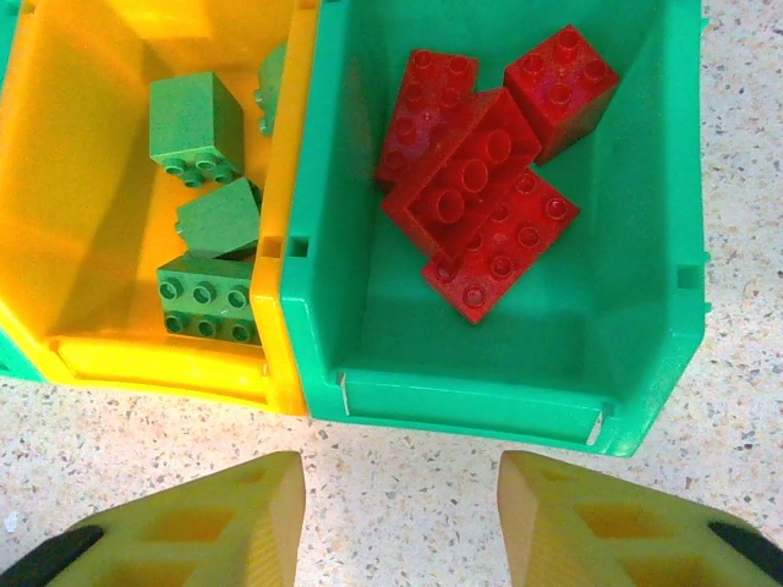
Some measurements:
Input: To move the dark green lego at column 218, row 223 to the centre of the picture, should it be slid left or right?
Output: Right
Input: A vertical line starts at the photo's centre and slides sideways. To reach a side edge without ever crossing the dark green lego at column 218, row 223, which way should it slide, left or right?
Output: Right
